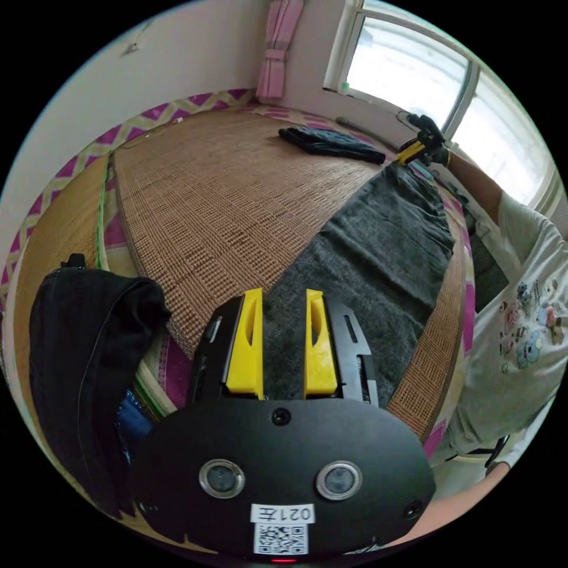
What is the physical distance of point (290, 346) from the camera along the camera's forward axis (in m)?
0.203

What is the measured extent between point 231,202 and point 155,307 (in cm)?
24.5

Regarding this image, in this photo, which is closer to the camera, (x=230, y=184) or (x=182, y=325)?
(x=182, y=325)

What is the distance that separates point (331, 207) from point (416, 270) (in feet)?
0.752

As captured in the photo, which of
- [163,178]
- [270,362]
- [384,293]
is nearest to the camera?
[270,362]

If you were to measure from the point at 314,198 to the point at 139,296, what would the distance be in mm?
374

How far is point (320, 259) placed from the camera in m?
0.267

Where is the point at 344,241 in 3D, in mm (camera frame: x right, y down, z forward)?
(104, -87, 291)

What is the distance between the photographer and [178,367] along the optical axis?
0.175 m

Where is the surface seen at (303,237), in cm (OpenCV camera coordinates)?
(2.8, -8.9, 28.3)

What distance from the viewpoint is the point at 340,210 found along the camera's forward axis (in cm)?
33.0

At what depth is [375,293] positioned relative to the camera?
0.843 ft

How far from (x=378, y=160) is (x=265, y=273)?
0.716 meters

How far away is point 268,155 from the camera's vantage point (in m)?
0.423

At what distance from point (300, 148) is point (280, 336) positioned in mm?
626

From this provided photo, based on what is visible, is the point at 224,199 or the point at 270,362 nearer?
the point at 270,362

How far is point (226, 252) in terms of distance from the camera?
25.2 cm

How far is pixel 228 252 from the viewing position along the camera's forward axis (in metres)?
0.253

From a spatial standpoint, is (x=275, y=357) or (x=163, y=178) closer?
(x=275, y=357)

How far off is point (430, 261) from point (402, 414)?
13.13 inches

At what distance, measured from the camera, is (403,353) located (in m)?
0.219

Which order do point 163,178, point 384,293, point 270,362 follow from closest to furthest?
point 270,362
point 384,293
point 163,178

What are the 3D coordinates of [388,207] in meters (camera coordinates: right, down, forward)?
(0.277, -0.224, 0.380)
